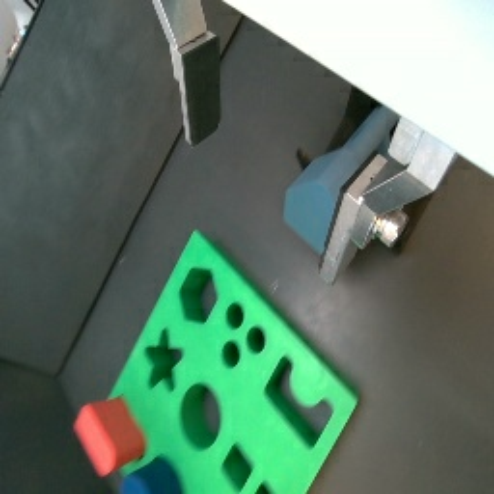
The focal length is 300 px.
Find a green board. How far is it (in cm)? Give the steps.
Position in the image: (222, 388)
Edge pixels: (137, 341), (334, 442)
Span in pixels = sqrt((334 - 137)**2 + (442 - 341)**2) = 221 px
Real span ~ 24.6 cm
Depth = focal length * real span / span in pixels = 300 * 24.6 / 221 = 33.4 cm
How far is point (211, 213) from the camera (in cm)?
42.8
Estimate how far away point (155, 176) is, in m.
0.469
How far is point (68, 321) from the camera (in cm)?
48.1
